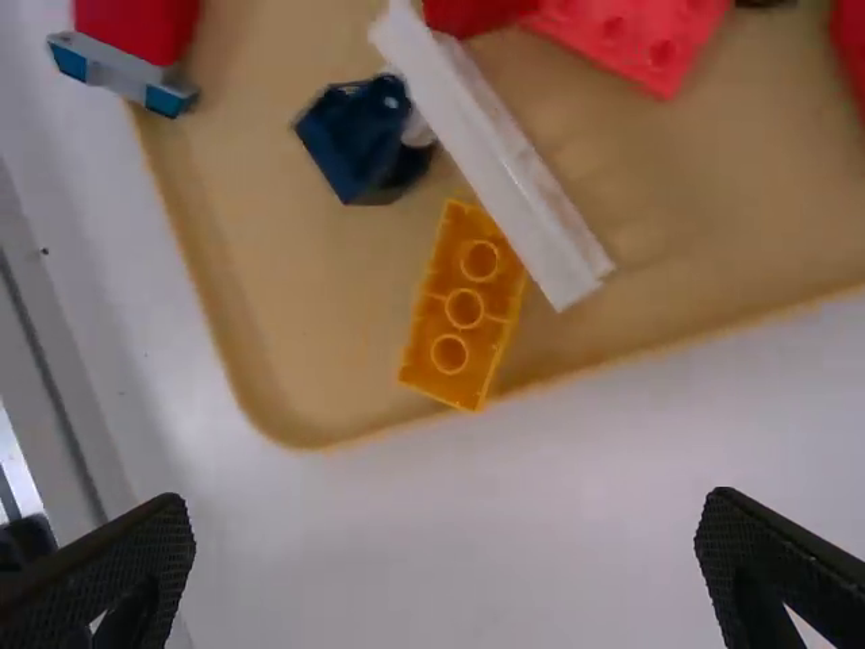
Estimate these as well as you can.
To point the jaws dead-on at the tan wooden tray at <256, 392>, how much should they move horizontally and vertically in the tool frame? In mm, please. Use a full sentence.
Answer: It's 79 millimetres to the left and 48 millimetres down in the gripper's frame.
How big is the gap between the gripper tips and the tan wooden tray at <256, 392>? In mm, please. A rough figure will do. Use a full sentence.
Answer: Measured at the fingertips, my distance to the tan wooden tray at <256, 392> is 149 millimetres.
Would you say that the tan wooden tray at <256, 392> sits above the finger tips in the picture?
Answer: Yes.
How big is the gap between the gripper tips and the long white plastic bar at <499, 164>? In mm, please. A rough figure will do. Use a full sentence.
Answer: Measured at the fingertips, my distance to the long white plastic bar at <499, 164> is 96 millimetres.
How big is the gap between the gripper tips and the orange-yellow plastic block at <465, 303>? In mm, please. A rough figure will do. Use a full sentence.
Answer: Measured at the fingertips, my distance to the orange-yellow plastic block at <465, 303> is 91 millimetres.
